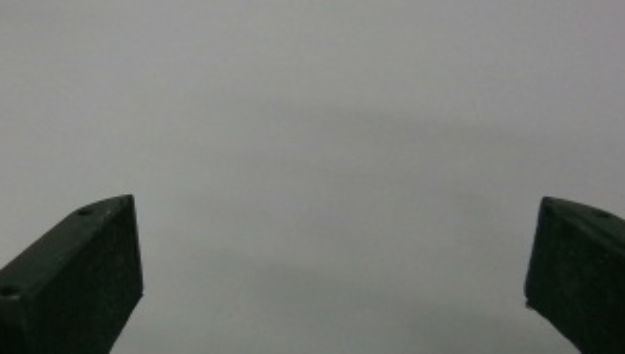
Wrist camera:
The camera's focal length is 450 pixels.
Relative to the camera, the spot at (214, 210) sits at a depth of 14.4 centimetres.
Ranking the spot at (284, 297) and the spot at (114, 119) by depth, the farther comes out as the spot at (114, 119).
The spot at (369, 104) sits 16.9 centimetres from the camera.
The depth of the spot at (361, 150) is 15.6 centimetres.
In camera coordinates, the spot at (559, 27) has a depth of 19.2 centimetres.
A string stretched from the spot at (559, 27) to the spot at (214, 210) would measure 16.0 centimetres.
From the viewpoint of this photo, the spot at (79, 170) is 15.4 centimetres away.
